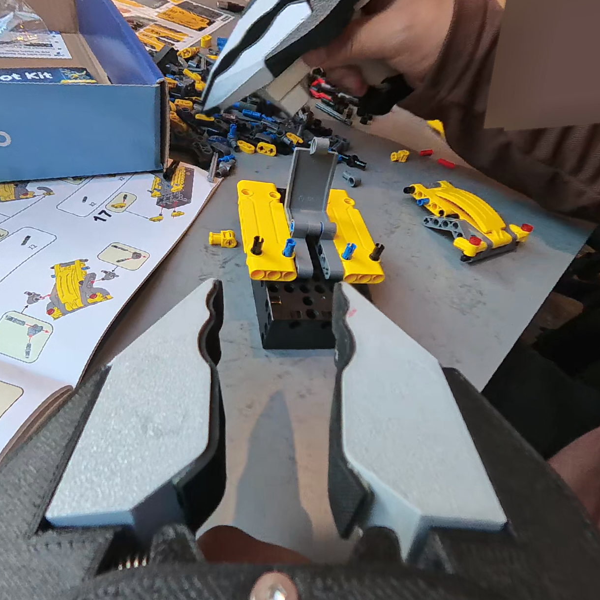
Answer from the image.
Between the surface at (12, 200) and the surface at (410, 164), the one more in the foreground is the surface at (12, 200).
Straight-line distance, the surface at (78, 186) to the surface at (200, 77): 19.4 cm.
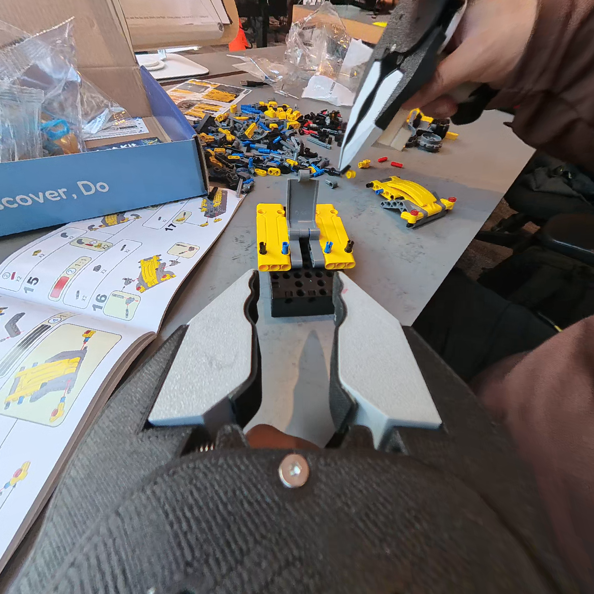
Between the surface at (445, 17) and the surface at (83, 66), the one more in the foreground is the surface at (445, 17).
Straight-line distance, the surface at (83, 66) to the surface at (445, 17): 40.5 cm.
